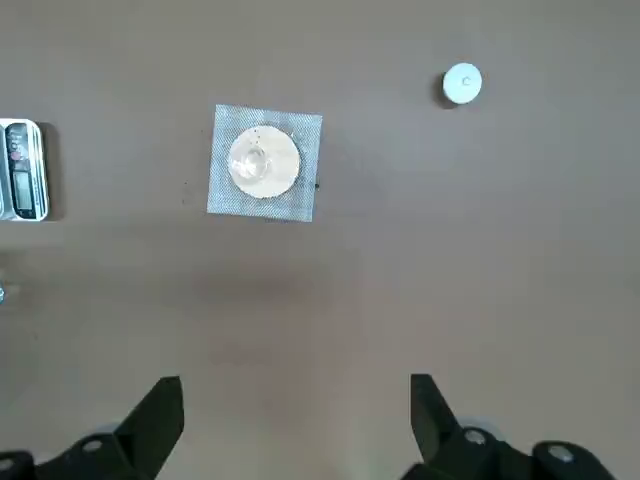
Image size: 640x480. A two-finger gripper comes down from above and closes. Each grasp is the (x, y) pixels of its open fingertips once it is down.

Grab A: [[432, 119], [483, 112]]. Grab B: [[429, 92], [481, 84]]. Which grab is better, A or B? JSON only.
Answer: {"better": "B", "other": "slips"}

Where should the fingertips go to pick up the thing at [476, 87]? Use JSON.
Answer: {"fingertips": [[442, 66], [469, 109]]}

